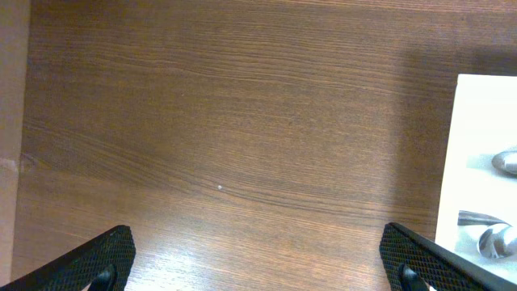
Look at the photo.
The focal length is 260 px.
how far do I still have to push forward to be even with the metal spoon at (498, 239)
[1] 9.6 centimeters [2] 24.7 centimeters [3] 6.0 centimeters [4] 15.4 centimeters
[4] 15.4 centimeters
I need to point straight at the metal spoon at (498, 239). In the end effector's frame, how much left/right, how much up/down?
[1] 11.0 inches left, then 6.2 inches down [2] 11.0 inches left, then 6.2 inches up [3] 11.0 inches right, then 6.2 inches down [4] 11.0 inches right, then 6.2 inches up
[3] 11.0 inches right, then 6.2 inches down
